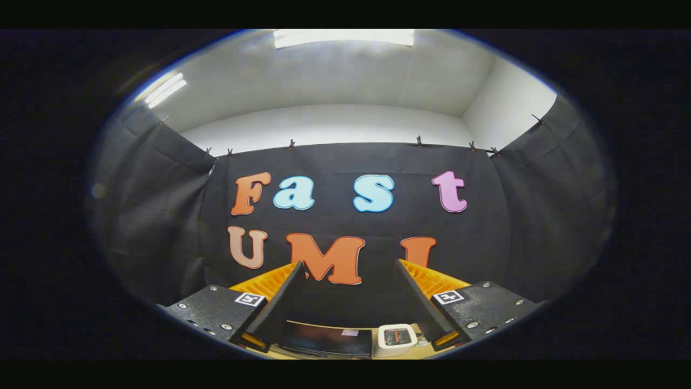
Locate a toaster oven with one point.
The camera can't see the toaster oven from here.
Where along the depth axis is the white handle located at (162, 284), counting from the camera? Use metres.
The camera can't see the white handle from here.
